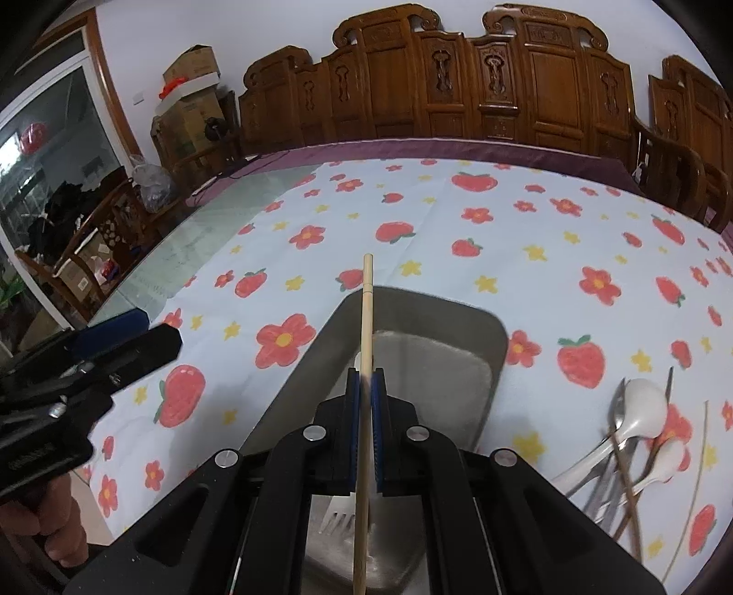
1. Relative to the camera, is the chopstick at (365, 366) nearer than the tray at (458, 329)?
yes
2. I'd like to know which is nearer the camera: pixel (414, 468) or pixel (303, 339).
pixel (414, 468)
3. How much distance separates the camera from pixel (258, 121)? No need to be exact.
1.37 metres
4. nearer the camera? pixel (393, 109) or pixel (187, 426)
pixel (187, 426)
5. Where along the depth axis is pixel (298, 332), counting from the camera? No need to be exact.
0.28 metres
